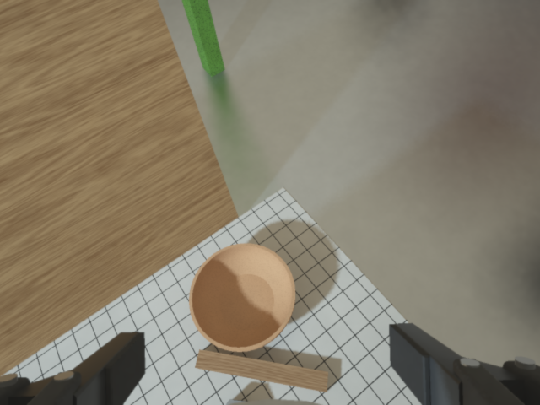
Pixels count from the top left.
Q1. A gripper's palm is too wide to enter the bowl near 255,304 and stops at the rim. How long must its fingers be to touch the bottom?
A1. ~1.4 inches

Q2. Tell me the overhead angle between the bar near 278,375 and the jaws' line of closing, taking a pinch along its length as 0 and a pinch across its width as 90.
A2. ~11 deg

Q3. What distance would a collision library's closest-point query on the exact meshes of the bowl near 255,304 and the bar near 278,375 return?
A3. ~0.4 inches

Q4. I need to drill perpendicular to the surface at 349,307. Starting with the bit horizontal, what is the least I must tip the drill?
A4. ~90 deg

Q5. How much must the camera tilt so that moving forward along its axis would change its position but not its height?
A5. ~59 deg

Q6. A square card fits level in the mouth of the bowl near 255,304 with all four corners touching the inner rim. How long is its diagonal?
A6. ~4.4 inches

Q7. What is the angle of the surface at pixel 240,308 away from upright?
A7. ~90 deg

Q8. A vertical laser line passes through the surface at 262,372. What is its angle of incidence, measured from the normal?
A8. ~0 deg

